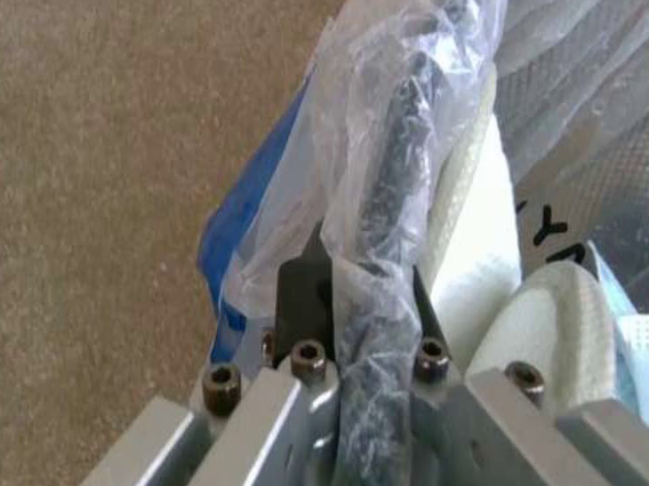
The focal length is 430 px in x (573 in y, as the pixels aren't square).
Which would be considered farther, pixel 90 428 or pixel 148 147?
pixel 148 147

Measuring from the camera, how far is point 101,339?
0.353 meters

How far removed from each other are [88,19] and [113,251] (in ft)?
0.715

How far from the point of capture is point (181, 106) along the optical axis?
1.468 ft

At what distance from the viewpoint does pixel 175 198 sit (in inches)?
16.17

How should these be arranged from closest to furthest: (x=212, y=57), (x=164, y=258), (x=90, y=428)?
(x=90, y=428) < (x=164, y=258) < (x=212, y=57)

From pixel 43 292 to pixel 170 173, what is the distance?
138mm

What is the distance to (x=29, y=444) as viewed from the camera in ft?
1.038

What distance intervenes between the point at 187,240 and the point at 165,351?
81 mm

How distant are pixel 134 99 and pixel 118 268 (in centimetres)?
14.4

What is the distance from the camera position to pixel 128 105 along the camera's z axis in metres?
0.435

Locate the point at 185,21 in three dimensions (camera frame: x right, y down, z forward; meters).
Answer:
(-0.159, -0.189, 0.487)

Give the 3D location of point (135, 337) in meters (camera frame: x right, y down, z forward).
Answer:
(-0.162, 0.061, 0.360)

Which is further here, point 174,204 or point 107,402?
point 174,204

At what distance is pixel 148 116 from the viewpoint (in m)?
0.435

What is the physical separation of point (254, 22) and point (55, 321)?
32.4 cm

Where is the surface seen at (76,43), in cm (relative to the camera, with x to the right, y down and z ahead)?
(-26.5, -16.0, 44.8)

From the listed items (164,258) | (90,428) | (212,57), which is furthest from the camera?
(212,57)

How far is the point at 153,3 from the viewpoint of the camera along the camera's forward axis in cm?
48.6

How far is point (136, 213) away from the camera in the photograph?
0.397 m

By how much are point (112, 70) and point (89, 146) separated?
74mm

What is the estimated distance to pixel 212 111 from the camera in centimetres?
45.4

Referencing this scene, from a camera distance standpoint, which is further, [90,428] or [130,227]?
[130,227]
